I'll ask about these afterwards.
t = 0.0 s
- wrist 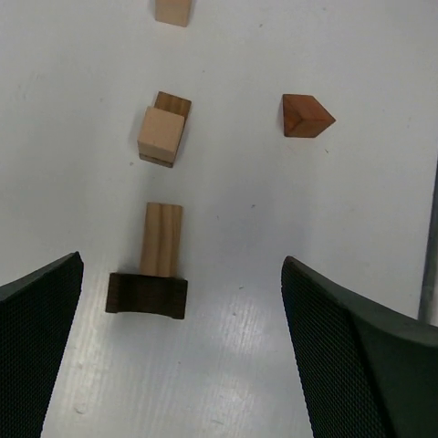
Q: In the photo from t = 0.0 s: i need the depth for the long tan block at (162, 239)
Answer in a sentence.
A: The camera's distance to the long tan block at (162, 239) comes out to 29.0 centimetres.
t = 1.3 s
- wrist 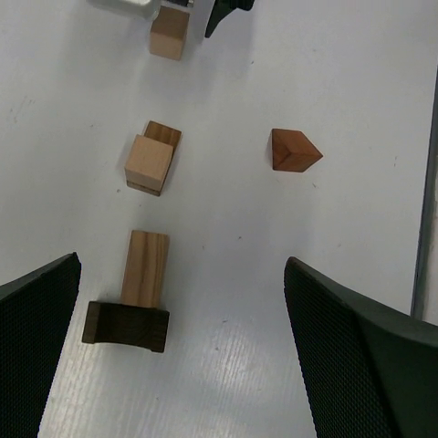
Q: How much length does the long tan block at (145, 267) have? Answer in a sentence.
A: The overall length of the long tan block at (145, 267) works out to 5.9 centimetres.
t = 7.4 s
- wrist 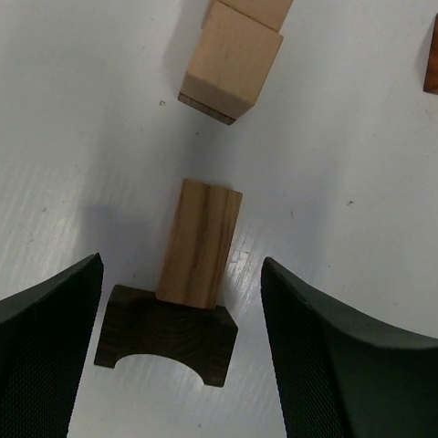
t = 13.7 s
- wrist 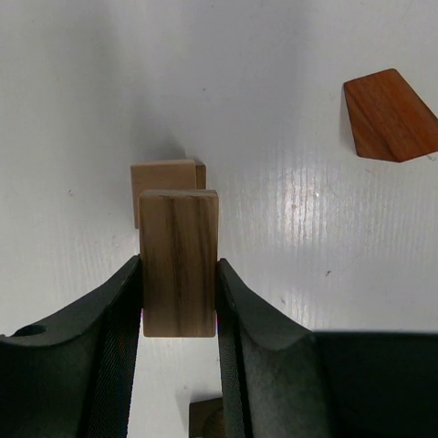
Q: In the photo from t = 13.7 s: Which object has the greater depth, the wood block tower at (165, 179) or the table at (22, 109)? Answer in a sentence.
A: Of the wood block tower at (165, 179) and the table at (22, 109), the one farther from the camera is the table.
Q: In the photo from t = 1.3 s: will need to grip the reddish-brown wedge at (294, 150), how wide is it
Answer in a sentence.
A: From the image, the width of the reddish-brown wedge at (294, 150) is estimated at 4.1 centimetres.
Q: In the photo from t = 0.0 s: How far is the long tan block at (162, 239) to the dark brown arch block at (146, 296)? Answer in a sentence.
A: The 3D distance between the long tan block at (162, 239) and the dark brown arch block at (146, 296) comes to 4.6 centimetres.
